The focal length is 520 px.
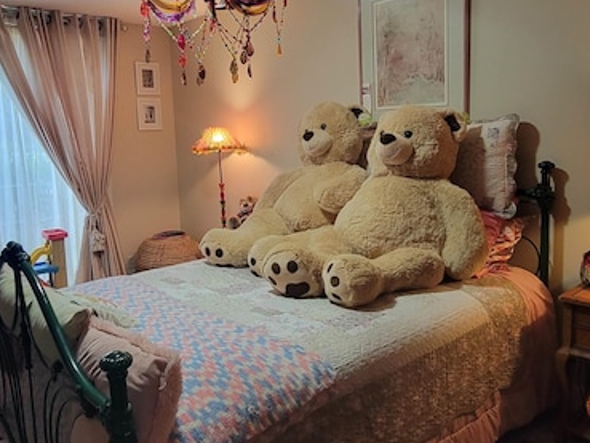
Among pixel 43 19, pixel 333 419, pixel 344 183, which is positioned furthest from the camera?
pixel 43 19

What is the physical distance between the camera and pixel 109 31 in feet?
13.4

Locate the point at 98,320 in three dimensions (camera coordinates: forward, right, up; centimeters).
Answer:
(155, -60, -30)

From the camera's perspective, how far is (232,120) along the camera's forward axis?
13.6ft

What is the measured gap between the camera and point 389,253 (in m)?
2.29

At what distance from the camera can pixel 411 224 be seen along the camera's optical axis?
2350 mm

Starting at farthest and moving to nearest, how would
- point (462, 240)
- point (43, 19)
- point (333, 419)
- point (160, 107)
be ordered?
point (160, 107) → point (43, 19) → point (462, 240) → point (333, 419)

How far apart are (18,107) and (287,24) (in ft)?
7.00

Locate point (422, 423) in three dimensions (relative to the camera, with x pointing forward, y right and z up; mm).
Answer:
(1835, 424, -675)

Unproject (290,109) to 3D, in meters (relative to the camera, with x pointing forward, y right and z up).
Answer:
(3.70, -0.04, 0.81)

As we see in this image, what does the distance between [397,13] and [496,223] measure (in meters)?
1.32

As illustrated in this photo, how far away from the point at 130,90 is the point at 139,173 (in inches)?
29.1

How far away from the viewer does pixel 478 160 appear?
2572 millimetres

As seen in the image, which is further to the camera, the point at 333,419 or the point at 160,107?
the point at 160,107

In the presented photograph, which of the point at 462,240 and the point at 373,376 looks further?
the point at 462,240

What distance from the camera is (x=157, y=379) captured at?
3.91 feet

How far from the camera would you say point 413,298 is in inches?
84.7

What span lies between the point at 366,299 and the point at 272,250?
0.53 meters

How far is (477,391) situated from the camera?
6.77 feet

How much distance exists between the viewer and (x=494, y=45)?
103 inches

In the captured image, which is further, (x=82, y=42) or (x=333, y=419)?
(x=82, y=42)

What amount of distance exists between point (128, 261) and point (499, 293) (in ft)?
10.9

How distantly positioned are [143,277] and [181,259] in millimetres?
1645
